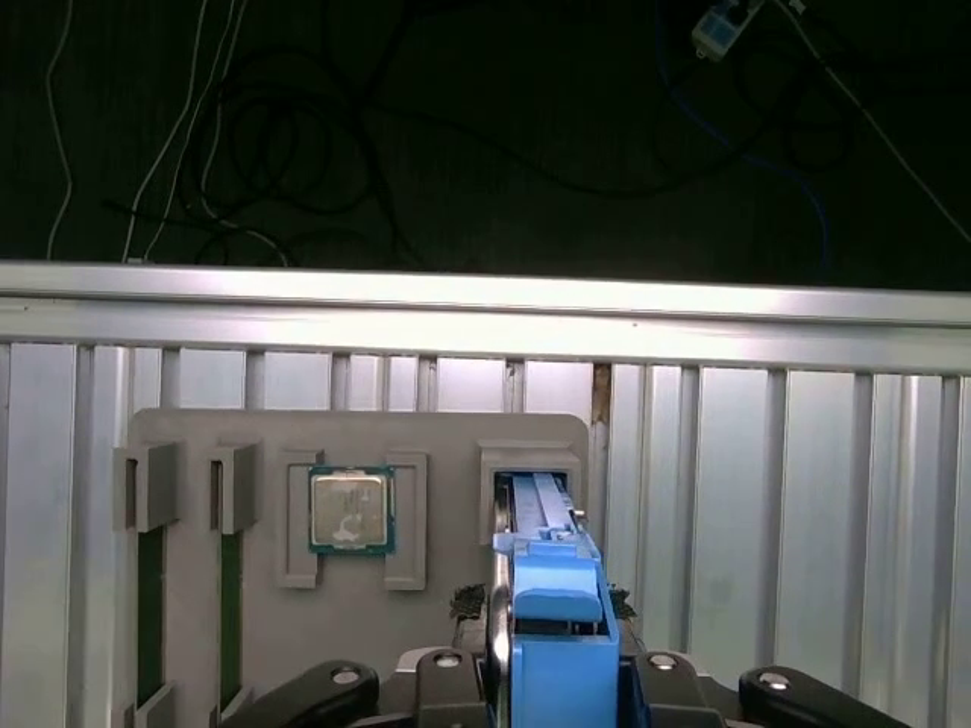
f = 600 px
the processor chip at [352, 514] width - 35 millimetres
